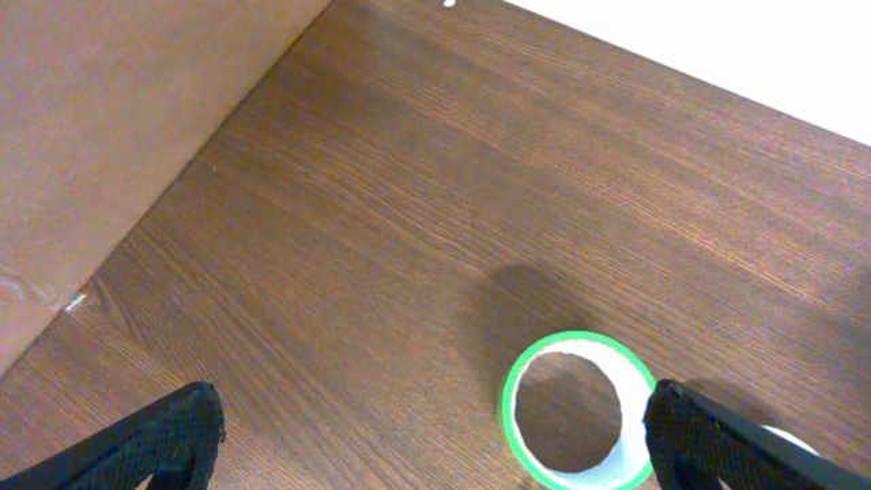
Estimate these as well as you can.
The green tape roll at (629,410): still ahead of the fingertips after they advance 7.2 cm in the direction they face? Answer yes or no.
Yes
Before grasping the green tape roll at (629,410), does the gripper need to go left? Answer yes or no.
No
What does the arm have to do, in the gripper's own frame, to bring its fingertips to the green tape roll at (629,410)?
Right: 12.5 cm; down: 14.8 cm; forward: 13.8 cm
